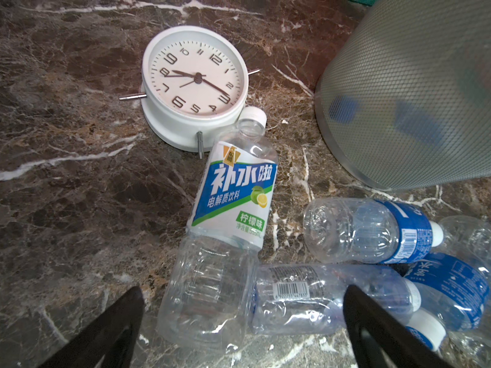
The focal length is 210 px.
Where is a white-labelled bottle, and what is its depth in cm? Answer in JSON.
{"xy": [207, 296], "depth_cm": 14.1}
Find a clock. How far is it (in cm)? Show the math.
Location: (193, 67)
Edges: (141, 85), (247, 92)
Size in the image = sqrt((247 - 141)^2 + (92 - 85)^2) = 106 px
Actual size: about 9.6 cm
Distance from the camera = focal length * actual size / size in the image = 210 * 9.6 / 106 = 19.0 cm
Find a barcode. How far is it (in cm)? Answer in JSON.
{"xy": [285, 290], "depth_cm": 16.7}
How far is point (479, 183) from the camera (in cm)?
36.3
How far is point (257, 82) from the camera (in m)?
0.285
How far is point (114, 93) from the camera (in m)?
0.225
